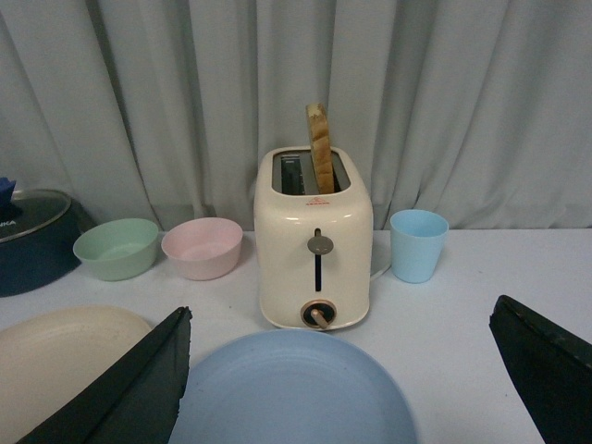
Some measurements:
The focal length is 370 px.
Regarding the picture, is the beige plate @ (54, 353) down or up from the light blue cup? Down
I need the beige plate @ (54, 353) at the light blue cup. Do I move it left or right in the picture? Right
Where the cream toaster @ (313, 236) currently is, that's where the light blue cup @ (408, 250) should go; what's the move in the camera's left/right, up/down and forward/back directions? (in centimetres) Left: 13.0 cm; up: 2.1 cm; back: 12.2 cm
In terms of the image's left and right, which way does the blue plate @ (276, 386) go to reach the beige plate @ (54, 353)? Left
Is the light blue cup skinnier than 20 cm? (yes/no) Yes
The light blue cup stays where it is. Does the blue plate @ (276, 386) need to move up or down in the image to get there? Up
